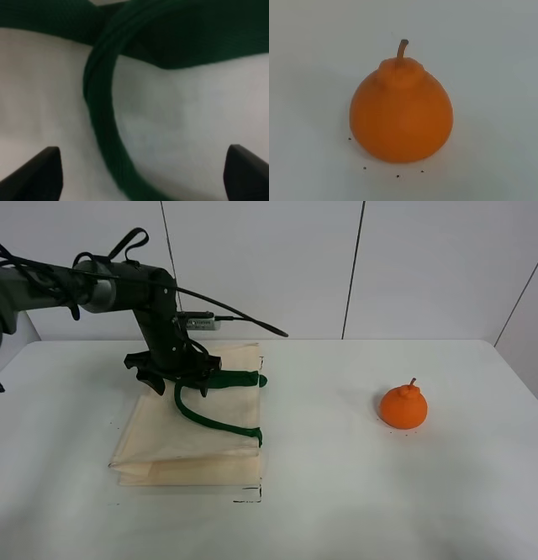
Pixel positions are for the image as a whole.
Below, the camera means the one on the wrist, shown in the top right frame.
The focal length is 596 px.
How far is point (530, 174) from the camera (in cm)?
48.2
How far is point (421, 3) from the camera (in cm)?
65.2
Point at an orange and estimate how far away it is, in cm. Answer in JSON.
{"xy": [401, 118], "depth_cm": 42.9}
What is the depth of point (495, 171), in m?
0.485
